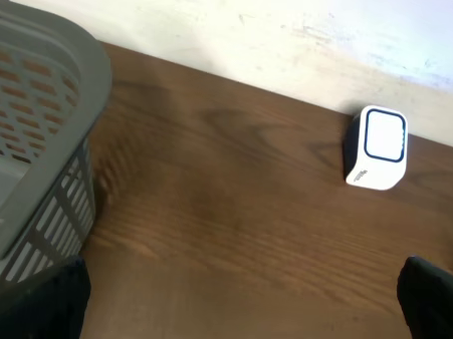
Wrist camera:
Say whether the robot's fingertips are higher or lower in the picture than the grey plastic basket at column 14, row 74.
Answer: Lower.
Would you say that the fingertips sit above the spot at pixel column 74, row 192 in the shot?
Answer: No.
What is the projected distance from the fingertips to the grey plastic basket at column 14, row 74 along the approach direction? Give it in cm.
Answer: Approximately 25.8 centimetres.
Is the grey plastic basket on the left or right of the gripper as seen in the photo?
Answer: Left.
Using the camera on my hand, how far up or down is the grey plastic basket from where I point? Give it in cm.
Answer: Up by 0.5 centimetres.
